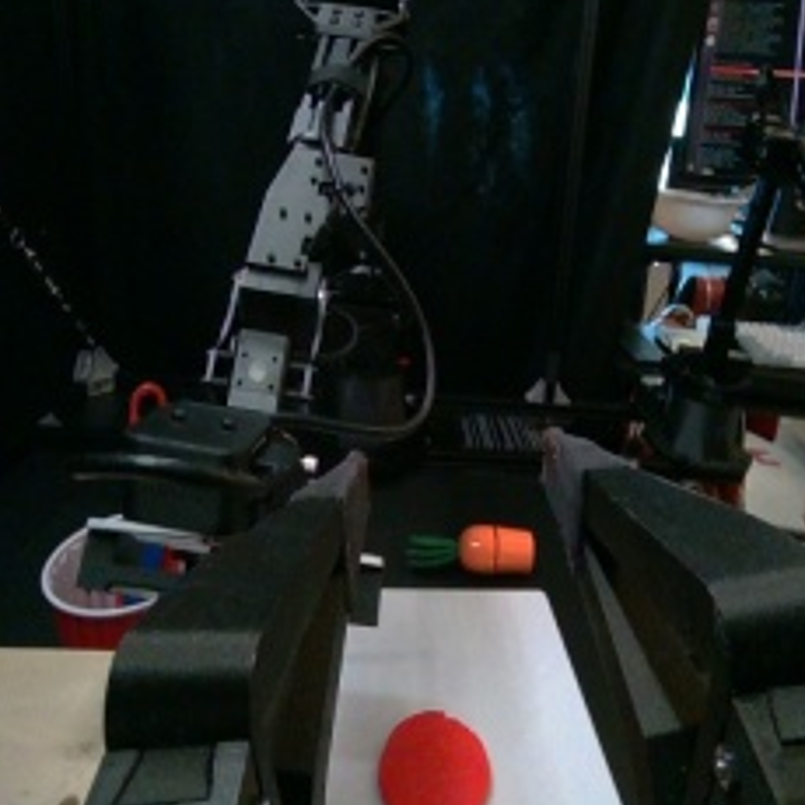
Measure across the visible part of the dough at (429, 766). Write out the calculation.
Real span ~ 7.3 cm
Endpoints: (379, 766), (491, 766)
Span in pixels = 491 - 379 = 112 px
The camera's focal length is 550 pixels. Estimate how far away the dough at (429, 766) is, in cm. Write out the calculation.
Depth = focal length * real span / span in pixels = 550 * 7.3 / 112 = 35.8 cm
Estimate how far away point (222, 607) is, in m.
0.078
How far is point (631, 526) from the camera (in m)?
0.096
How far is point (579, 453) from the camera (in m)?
0.126
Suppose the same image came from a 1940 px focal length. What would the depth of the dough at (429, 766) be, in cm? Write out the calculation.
Depth = focal length * real span / span in pixels = 1940 * 7.3 / 112 = 126.4 cm
